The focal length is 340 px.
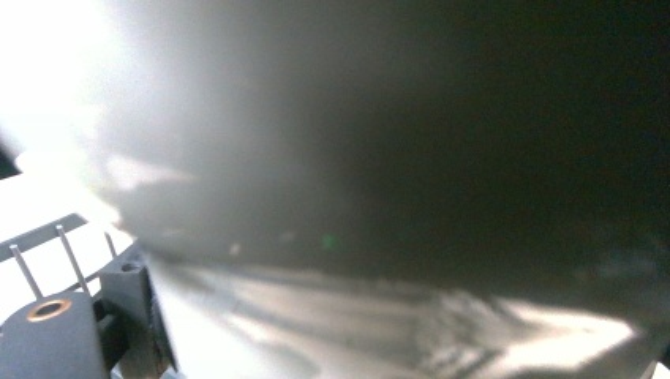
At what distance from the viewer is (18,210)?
359 millimetres

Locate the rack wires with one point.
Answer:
(68,253)

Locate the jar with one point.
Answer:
[380, 158]
